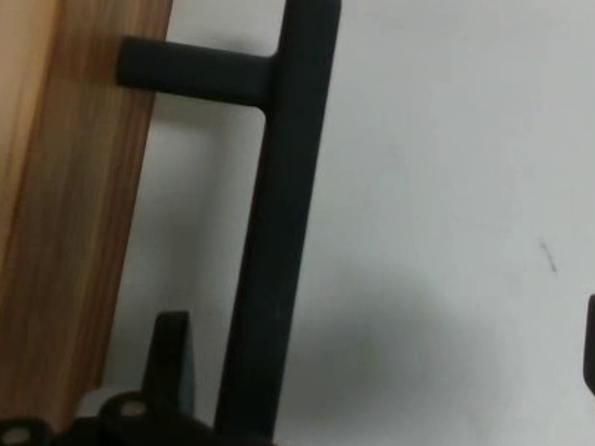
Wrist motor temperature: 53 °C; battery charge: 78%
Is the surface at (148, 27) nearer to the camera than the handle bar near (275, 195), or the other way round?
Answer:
handle bar near (275, 195)
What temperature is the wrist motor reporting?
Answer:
The wrist motor is reporting 53 °C.
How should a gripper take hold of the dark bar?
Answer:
Close the fingers around the long straight part, keeping clear of the short post that joins it.
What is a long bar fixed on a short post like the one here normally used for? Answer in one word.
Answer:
Pulling
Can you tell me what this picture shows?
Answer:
It shows a close-up of a black bar with a short side post, in front of a pale surface with a brown wooden edge on the left and dark gripper-like parts at the bottom.
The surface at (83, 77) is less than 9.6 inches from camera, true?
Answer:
Yes.
